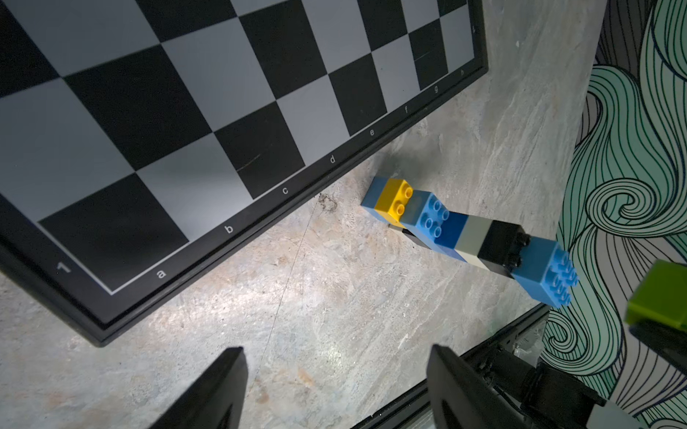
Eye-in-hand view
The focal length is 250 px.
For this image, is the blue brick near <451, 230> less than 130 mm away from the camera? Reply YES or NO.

NO

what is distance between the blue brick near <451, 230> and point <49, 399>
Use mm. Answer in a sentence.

The vector from the blue brick near <451, 230> to point <49, 399> has a length of 294 mm.

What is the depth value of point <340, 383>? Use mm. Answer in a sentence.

The depth of point <340, 383> is 271 mm.

